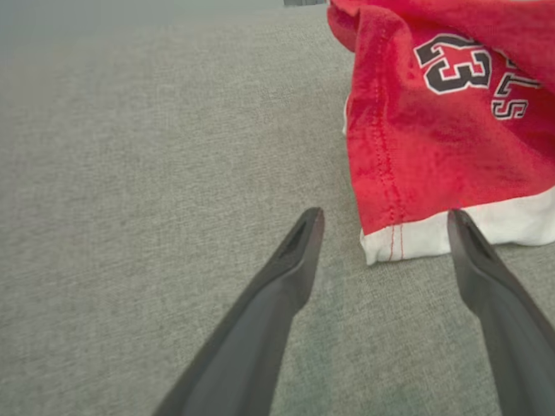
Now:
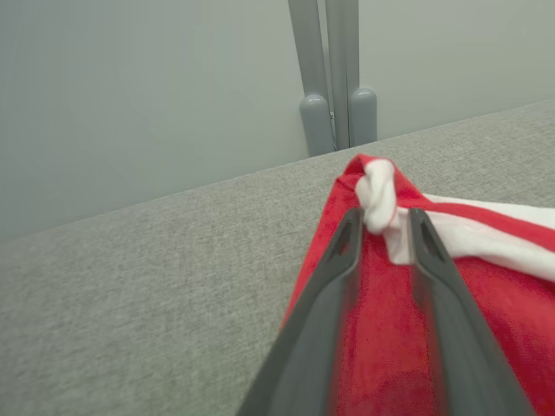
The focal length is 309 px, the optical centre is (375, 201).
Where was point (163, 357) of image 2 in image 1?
[204, 37]
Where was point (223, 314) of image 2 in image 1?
[227, 30]
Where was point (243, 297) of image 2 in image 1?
[235, 27]
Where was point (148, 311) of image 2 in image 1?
[196, 29]
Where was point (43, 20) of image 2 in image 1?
out of view
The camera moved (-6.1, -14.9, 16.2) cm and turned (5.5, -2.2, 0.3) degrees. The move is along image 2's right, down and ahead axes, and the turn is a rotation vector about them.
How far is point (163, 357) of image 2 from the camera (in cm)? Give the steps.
Same point in image 1: (204, 37)
Lens distortion: too large to triangulate
Depth by eye ≈ 8.8 cm
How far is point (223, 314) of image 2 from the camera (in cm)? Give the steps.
Same point in image 1: (227, 30)
Lens distortion: small
With the camera's turn undone = (227, 30) rotated by (-5.5, 2.2, -0.3) degrees = (247, 70)
Shift in y = 70 - 314 = -244 px
Pixels from centre = 70 - 201 = -131 px
Depth = (focal length · move down - pixels from centre · move ahead) / shift = (309 · (-14.9) - (-131) · 16.2) / (-244) = (-4604.1 - (-2122.2)) / (-244) = -2481.9 / (-244) = 10.2 cm
